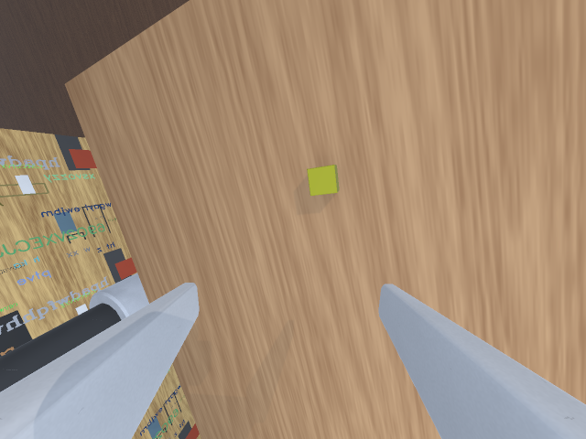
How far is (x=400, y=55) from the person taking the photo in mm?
152

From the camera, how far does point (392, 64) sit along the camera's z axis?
0.154 metres

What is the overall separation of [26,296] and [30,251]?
73 mm

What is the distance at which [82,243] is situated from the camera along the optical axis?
1.348 feet

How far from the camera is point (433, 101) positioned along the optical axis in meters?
0.152

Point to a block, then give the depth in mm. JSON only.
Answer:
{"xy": [323, 180], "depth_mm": 167}

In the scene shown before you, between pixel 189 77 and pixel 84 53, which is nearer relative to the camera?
pixel 189 77

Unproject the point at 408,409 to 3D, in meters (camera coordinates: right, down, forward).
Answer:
(0.125, 0.205, 0.220)

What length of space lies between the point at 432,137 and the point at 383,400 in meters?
0.274

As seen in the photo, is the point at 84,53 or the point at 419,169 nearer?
the point at 419,169

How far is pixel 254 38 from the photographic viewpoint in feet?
0.585

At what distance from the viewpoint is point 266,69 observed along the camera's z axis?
0.594ft

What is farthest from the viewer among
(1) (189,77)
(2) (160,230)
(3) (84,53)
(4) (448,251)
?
(3) (84,53)

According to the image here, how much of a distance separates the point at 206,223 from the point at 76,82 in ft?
0.775

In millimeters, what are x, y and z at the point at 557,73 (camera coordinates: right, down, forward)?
(170, -94, 131)

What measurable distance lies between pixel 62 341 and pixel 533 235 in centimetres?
49.0

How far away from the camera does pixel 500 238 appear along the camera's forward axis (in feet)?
0.525

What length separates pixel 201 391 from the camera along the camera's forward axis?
12.64 inches
